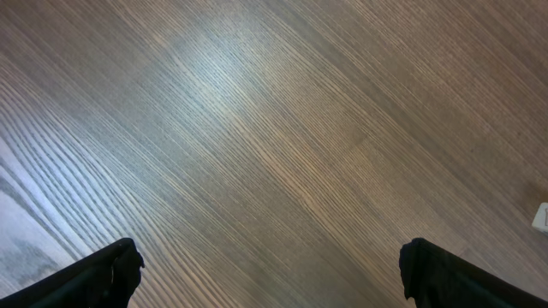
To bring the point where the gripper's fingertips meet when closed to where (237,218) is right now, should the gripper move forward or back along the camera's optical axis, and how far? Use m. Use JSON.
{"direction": "forward", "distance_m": 0.197}

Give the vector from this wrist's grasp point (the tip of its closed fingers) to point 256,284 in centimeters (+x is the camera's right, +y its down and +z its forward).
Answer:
(-1.9, 10.3, 19.6)

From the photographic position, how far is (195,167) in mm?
291

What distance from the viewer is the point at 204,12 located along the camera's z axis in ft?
0.966

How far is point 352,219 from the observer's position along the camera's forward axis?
0.295m

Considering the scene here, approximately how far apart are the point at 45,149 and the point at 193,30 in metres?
0.199

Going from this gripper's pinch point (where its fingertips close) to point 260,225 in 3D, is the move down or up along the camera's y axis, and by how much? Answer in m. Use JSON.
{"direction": "down", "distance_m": 0.041}

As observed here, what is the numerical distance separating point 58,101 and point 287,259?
0.957 ft

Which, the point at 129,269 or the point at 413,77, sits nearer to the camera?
the point at 129,269

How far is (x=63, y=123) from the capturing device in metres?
0.288

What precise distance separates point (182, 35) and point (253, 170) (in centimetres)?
16.2

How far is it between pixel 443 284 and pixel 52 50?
0.381 meters

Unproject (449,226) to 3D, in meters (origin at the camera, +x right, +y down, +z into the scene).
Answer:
(0.189, 0.077, 0.298)

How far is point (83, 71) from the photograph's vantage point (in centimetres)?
28.9

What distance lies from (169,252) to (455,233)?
1.008 ft

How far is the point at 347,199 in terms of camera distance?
0.295m

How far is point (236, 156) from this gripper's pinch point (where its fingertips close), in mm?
204

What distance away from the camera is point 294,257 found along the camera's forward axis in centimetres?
29.3

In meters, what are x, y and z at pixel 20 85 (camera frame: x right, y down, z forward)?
(-0.266, -0.073, 0.287)

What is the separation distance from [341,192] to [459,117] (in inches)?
6.05

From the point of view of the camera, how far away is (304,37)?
0.297 m

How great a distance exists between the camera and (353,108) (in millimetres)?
297

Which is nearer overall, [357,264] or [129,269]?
[129,269]

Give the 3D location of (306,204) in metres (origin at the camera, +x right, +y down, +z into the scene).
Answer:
(0.033, 0.053, 0.294)
